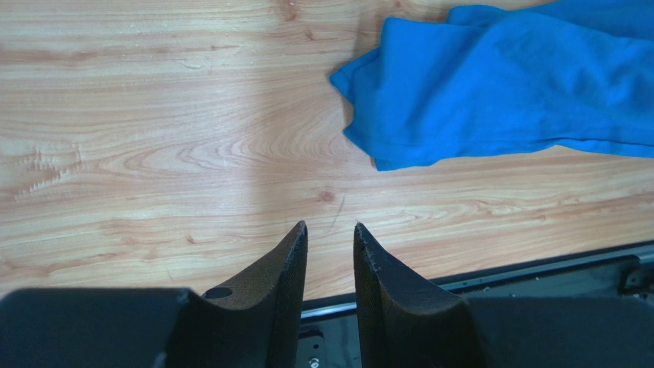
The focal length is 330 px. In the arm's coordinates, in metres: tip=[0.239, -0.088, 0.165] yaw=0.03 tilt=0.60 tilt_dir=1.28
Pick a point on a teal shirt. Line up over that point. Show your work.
Teal shirt: at (499, 92)
Spot straight below the gripper: (294, 154)
Gap right in the picture ~ 0.180 m
Gap up in the picture ~ 0.056 m
Picture right, in the arm's axes = (cos(yaw), sin(yaw)) = (cos(0.03), sin(0.03)) = (1.000, 0.030)
Picture up, in the arm's axes = (-sin(yaw), cos(yaw)) = (-0.030, 1.000)
Move = gap right * picture right + gap up * picture up = 0.180 * (1.000, 0.030) + 0.056 * (-0.030, 1.000) = (0.178, 0.061) m
Goal = tip + move = (0.239, -0.088) + (0.178, 0.061) = (0.417, -0.027) m
Distance to move = sqrt(0.178**2 + 0.061**2) = 0.188 m
Lined up already (within 0.02 m)? 0.188 >= 0.02, so no
